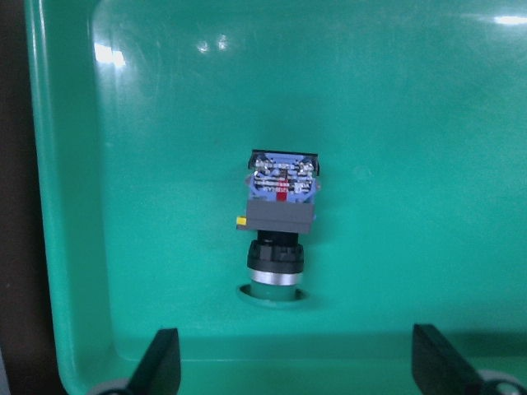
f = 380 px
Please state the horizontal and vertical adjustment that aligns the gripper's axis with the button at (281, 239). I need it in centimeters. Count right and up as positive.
-0.4, 3.6
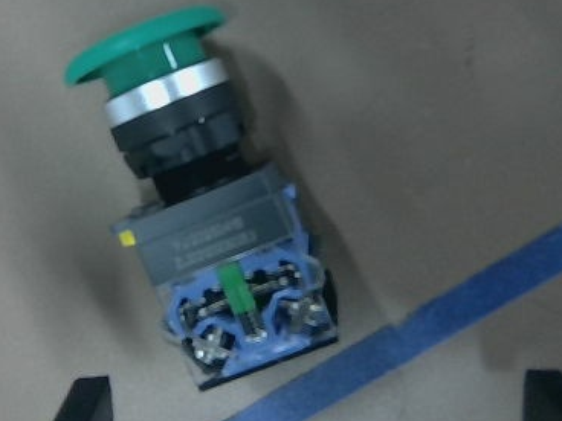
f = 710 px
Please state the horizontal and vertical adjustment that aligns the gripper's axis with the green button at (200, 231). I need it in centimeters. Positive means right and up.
-2.5, 3.6
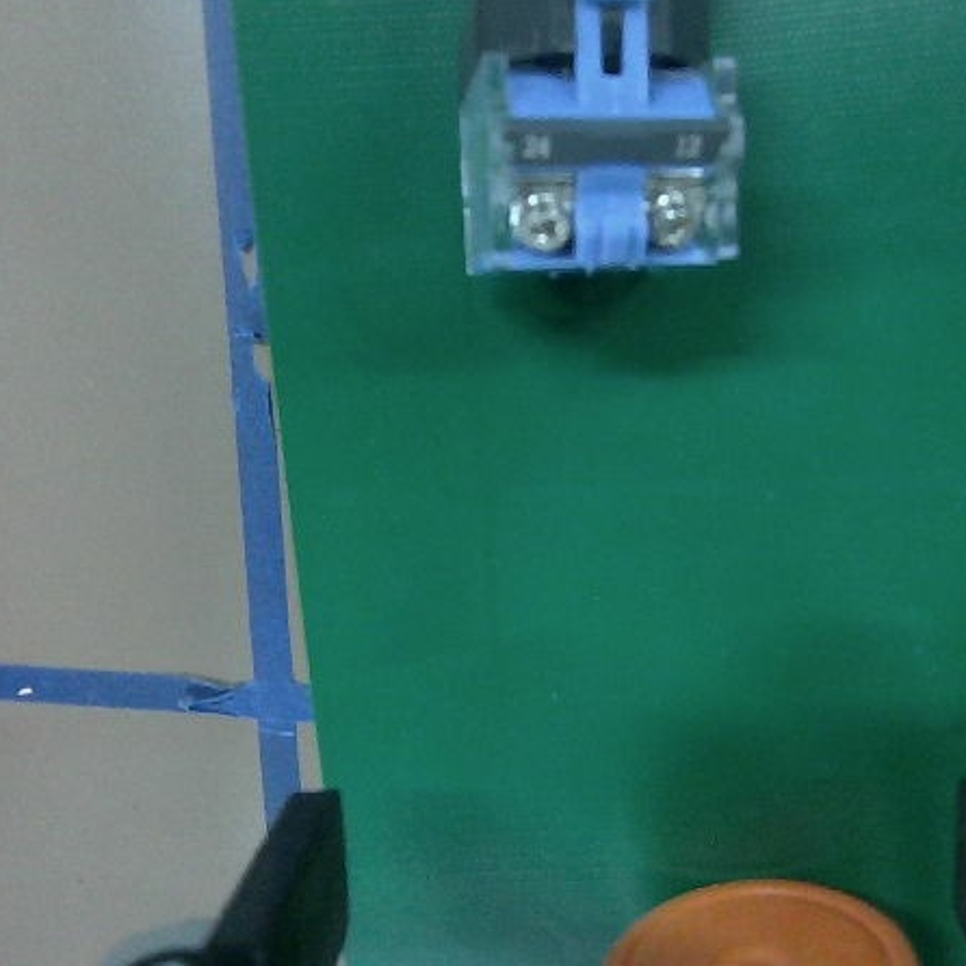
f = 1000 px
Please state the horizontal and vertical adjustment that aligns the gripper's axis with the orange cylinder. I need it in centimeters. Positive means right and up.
1.7, -1.9
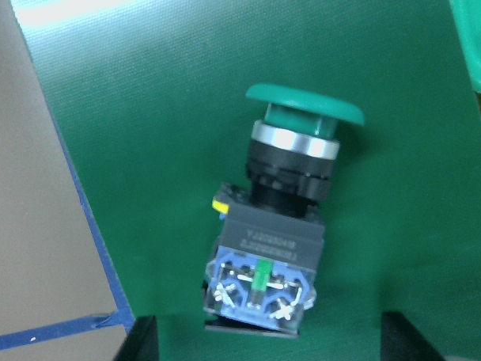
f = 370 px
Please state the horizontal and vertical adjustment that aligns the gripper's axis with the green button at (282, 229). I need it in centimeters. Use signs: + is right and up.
0.1, 5.2
